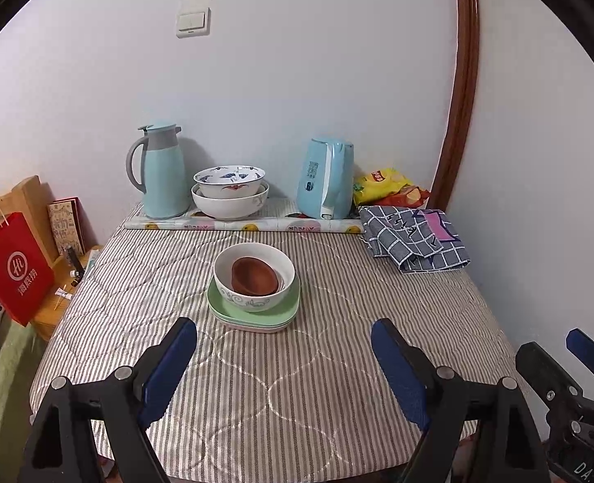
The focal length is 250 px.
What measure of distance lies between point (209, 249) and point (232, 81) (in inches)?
17.36

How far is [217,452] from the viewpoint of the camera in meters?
0.208

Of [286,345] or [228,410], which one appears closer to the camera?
[228,410]

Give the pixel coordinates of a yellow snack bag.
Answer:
[387,187]

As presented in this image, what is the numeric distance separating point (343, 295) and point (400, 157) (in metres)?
0.523

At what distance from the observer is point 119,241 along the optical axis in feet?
1.654

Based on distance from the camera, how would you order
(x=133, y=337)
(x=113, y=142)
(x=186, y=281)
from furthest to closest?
1. (x=113, y=142)
2. (x=186, y=281)
3. (x=133, y=337)

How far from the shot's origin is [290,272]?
0.390m

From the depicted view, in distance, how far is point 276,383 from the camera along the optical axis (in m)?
0.299

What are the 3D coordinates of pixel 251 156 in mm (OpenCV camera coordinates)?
(-127, -242, 678)

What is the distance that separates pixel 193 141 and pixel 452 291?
75.9cm

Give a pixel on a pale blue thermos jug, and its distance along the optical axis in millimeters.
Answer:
(163, 171), 535 millimeters

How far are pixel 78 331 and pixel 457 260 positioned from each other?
0.816 metres

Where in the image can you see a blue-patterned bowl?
(230,181)

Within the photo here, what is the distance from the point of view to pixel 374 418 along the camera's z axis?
0.864 feet

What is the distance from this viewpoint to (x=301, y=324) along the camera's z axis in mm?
388

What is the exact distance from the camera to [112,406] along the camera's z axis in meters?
0.049

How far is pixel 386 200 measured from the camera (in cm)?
66.8

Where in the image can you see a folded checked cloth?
[413,239]

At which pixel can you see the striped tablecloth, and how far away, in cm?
(288, 399), 28.2 cm

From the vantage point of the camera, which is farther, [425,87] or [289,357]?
[425,87]

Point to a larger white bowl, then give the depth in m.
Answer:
(230,204), 0.541 m

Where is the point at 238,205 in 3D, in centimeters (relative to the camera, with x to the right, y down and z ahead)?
(-13.0, -8.1, 54.9)
